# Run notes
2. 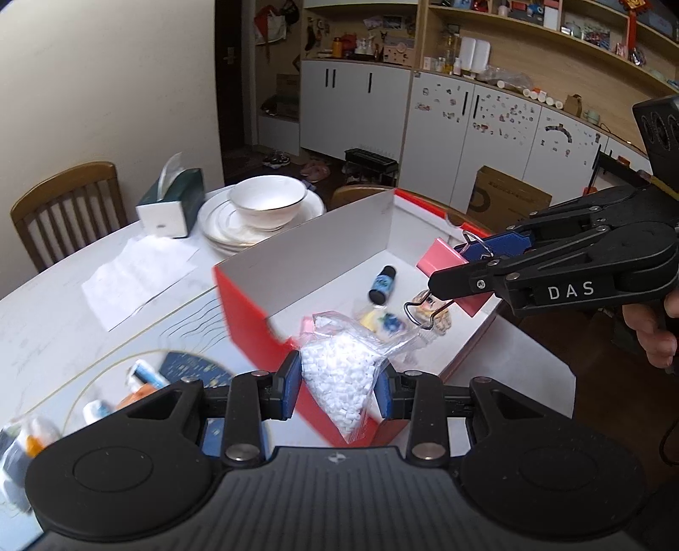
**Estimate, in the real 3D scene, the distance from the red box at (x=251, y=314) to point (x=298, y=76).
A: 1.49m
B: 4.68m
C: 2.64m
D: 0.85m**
C

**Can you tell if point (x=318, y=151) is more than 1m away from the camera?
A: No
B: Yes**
B

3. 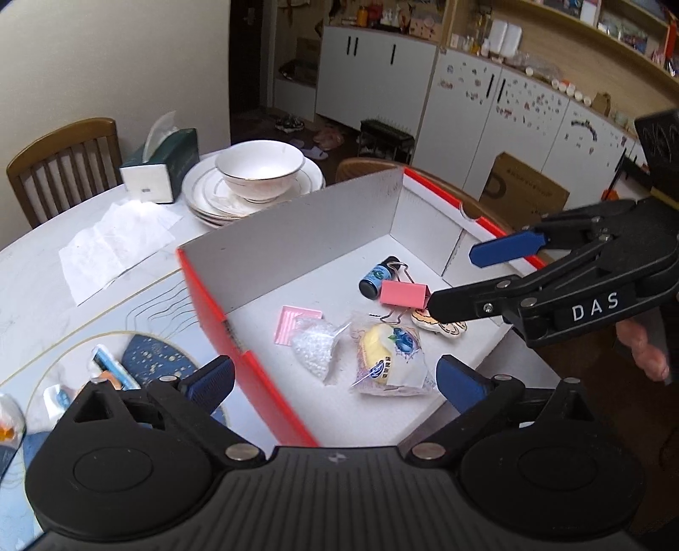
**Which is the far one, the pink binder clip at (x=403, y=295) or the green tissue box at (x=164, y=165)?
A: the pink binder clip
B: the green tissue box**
B

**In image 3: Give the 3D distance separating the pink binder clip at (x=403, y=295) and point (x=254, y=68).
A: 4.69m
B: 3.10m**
B

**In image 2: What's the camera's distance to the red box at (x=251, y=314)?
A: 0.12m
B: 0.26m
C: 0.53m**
B

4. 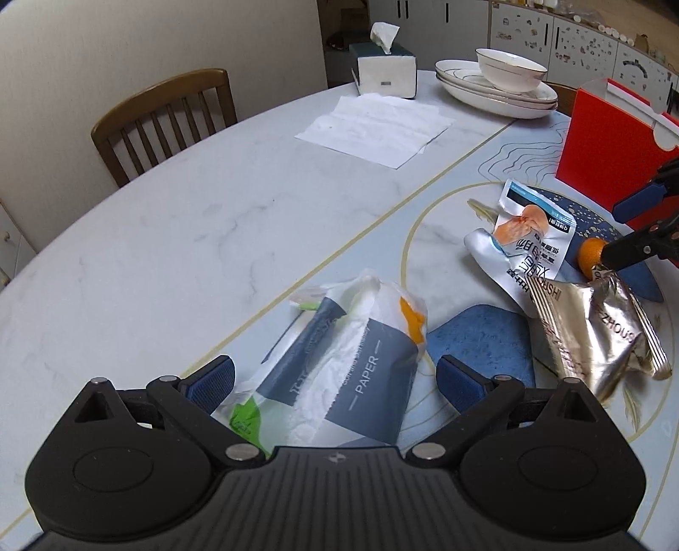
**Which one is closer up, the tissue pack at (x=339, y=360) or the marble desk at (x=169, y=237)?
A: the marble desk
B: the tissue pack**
B

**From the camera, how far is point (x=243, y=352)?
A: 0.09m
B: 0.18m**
B

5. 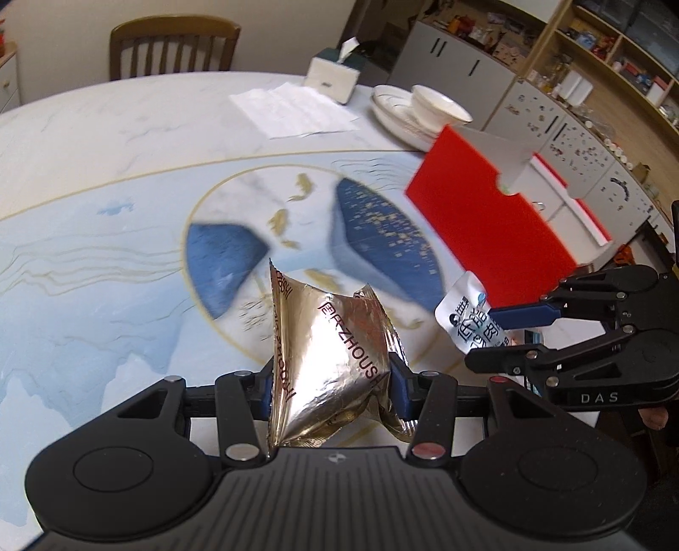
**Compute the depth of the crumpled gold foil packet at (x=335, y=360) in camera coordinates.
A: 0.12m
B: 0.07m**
A

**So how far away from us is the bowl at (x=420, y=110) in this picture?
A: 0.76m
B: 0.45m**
B

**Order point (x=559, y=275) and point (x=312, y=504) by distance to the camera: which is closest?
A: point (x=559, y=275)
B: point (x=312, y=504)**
B

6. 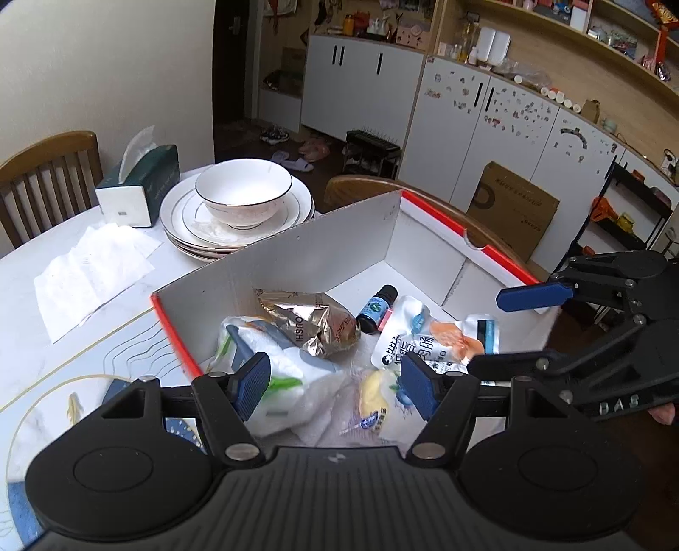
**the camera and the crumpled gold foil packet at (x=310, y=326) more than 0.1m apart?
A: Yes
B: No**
A

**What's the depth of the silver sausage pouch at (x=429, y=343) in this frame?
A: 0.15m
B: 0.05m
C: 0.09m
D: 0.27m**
D

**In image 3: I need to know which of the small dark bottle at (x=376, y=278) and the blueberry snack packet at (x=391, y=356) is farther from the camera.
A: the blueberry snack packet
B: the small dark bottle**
B

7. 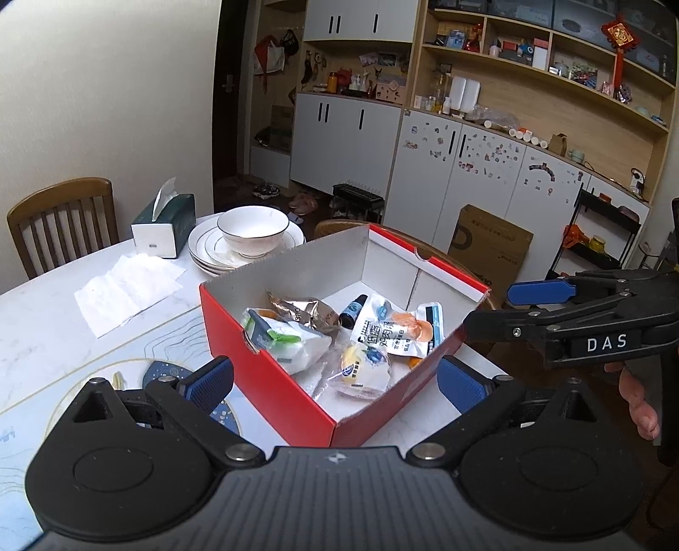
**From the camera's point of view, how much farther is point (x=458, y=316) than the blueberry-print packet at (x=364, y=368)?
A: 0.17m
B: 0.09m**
B

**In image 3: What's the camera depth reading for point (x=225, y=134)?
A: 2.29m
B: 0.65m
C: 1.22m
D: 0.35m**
C

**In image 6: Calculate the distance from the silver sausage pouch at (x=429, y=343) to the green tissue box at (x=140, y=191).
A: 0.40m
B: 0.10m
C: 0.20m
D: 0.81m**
A

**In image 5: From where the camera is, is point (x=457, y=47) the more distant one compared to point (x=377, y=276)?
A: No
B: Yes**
B

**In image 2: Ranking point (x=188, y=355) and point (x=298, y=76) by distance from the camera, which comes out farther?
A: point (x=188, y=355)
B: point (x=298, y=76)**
B

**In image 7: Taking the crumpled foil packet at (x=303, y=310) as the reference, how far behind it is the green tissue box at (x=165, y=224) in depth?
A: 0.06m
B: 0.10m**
B

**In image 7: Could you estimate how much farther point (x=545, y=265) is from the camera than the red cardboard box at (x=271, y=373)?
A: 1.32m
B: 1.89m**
A

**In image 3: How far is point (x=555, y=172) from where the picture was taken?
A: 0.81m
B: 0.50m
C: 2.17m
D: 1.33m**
D

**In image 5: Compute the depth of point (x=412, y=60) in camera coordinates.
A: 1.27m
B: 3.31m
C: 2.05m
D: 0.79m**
C

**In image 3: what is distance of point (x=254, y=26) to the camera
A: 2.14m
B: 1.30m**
A

